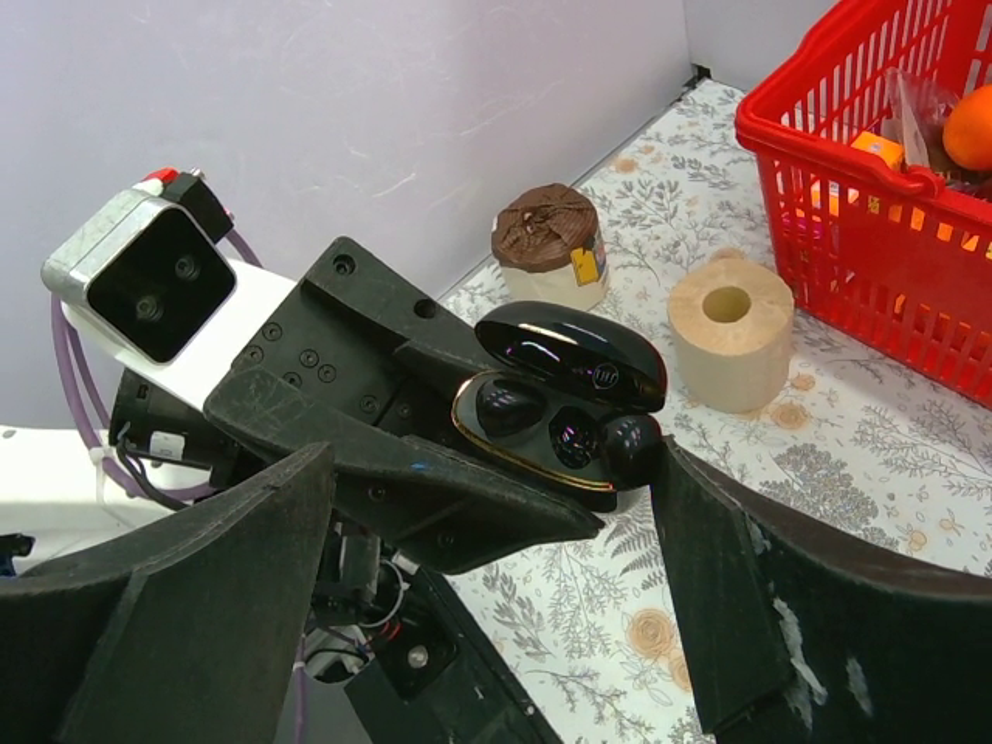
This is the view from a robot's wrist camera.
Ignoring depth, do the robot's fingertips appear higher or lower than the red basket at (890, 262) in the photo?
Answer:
lower
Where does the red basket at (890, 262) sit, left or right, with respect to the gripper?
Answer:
right
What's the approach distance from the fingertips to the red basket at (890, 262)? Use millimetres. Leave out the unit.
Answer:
285
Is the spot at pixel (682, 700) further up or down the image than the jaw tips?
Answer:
down
